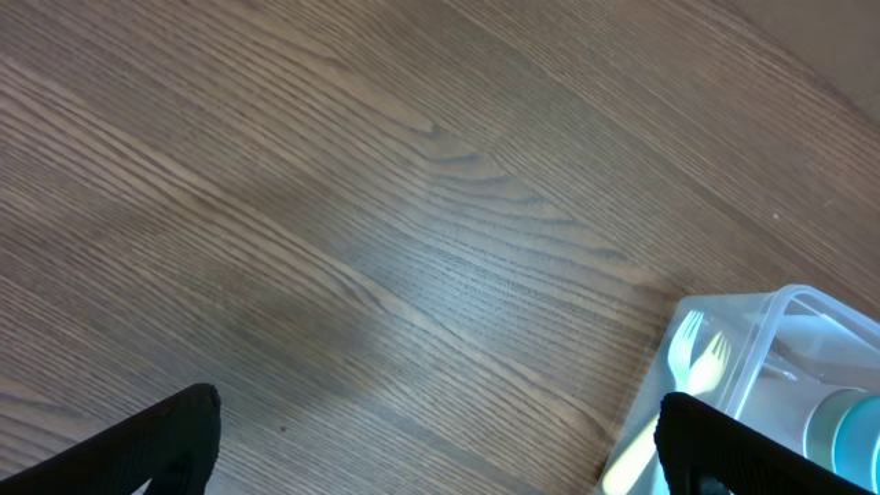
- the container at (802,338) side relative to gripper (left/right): Right.
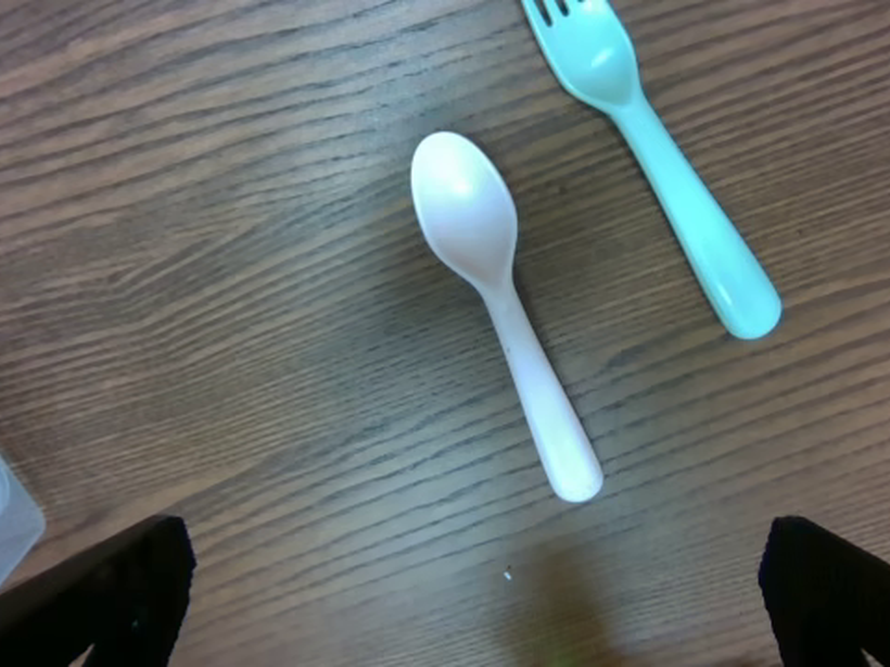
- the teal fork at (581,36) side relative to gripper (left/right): Right.
